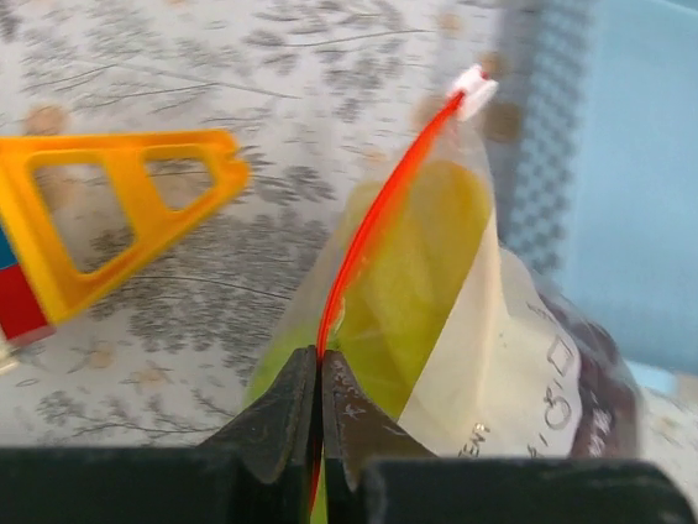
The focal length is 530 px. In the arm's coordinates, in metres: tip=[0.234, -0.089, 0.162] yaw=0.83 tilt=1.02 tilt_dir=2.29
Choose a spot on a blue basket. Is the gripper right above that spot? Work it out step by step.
Blue basket: pixel (678, 209)
Spot straight below the gripper: (273, 365)
Offset right in the image ≈ 0.272 m
Offset up in the image ≈ 0.105 m
Image right, in the arm's axes = (cos(yaw), sin(yaw)) = (cos(0.83), sin(0.83)) = (0.675, 0.738)
Image up, in the arm's axes = (-sin(yaw), cos(yaw)) = (-0.738, 0.675)
Move = offset right * image right + offset up * image up = 0.272 * (0.675, 0.738) + 0.105 * (-0.738, 0.675) = (0.106, 0.272) m
New position = tip + move = (0.234, -0.089) + (0.106, 0.272) = (0.340, 0.183) m
Length of the move = sqrt(0.106^2 + 0.272^2) = 0.292 m
Lined up (within 0.02 m)? 0.292 >= 0.02, so no
